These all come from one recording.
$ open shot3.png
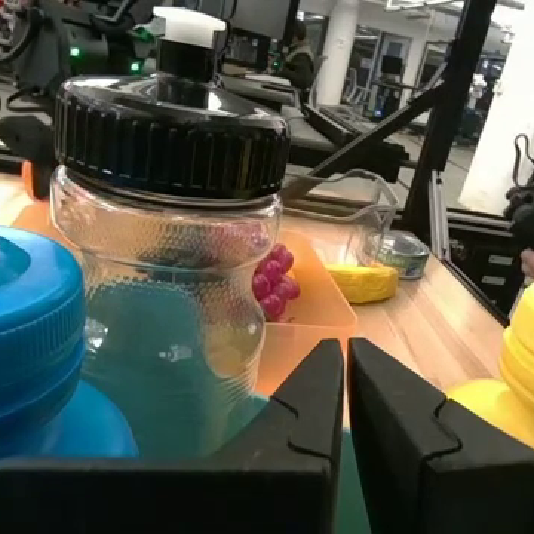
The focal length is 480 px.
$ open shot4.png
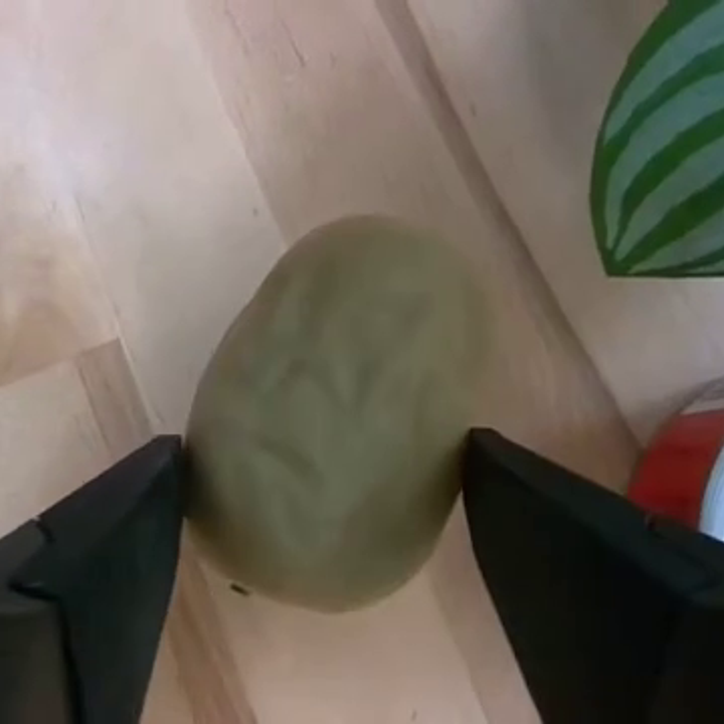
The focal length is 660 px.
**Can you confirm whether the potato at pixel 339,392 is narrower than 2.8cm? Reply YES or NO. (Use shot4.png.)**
NO

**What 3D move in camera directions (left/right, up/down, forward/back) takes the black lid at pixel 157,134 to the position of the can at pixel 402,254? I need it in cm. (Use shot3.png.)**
right: 16.4cm, down: 1.2cm, forward: 49.8cm

